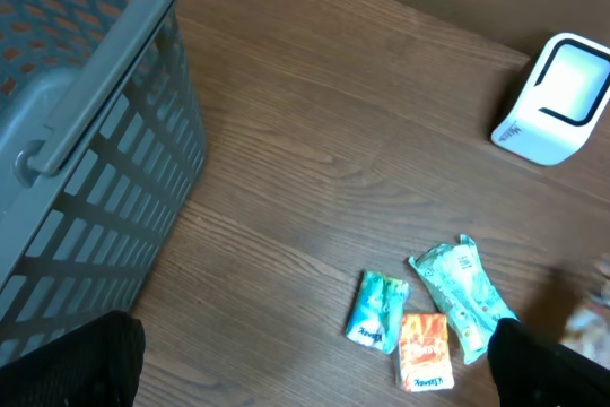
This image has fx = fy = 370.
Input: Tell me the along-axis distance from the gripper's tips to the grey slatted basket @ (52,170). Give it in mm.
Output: 72
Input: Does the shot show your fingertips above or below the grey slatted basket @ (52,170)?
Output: below
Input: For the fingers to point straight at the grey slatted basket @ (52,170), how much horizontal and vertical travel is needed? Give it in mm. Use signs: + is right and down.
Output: (-108, -18)
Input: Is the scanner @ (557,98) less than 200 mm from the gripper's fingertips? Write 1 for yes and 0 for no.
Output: 0
